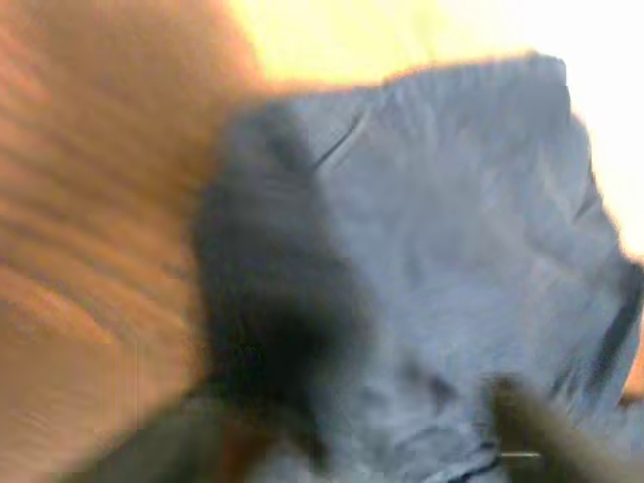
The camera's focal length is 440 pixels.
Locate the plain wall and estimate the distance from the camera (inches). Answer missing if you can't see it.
missing
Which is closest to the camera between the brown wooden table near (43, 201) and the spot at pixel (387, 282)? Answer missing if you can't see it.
brown wooden table near (43, 201)
